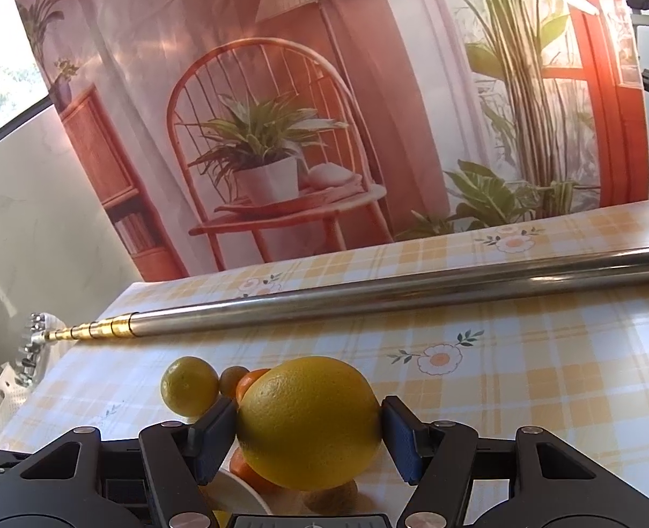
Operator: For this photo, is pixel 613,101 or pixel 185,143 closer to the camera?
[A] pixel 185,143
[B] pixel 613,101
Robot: [B] pixel 613,101
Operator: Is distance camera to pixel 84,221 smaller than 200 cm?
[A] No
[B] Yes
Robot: [B] Yes
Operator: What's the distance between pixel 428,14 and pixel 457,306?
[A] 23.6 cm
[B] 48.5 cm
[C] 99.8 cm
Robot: [B] 48.5 cm
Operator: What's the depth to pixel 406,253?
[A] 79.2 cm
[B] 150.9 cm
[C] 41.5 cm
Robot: [C] 41.5 cm
